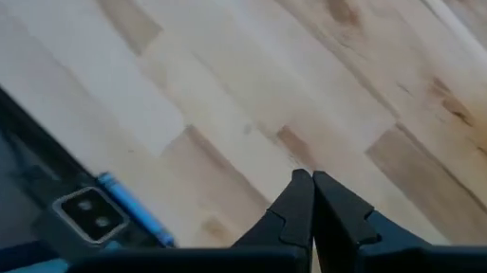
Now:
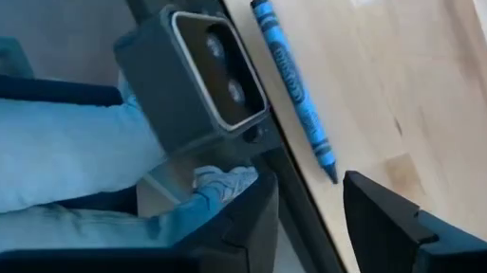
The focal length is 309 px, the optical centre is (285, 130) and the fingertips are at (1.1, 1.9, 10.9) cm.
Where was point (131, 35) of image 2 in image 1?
[39, 217]
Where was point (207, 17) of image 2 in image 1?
[79, 192]
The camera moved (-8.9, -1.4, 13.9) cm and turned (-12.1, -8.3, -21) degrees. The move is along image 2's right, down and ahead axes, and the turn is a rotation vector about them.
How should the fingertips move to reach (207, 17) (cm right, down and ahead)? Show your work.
Same point in image 1: (79, 192)
Lens distortion: small
Without the rotation = (79, 192) rotated by (12.1, 8.3, 21) degrees = (141, 61)
Disparity in x = 141 - 207 = -66 px
Pixels from centre = 141 - 285 = -144 px
Depth = (focal length * move right - pixels from centre * move ahead) / disparity = (309 * (-8.9) - (-144) * 13.9) / (-66) = (-2750.1 - (-2001.6)) / (-66) = -748.5 / (-66) = 11.3 cm
Right of the camera = (x - centre x) * depth / focal length = (207 - 285) * 11.3 / 309 = -2.9 cm
Down from the camera = (y - centre y) * depth / focal length = (17 - 130) * 11.3 / 309 = -4.1 cm
From the fingertips = (right, down, depth) - fingertips = (-2.9, -4.1, 11.3) - (1.1, 1.9, 10.9) = (-4.0, -6.0, 0.4) cm
Between the fingers? no
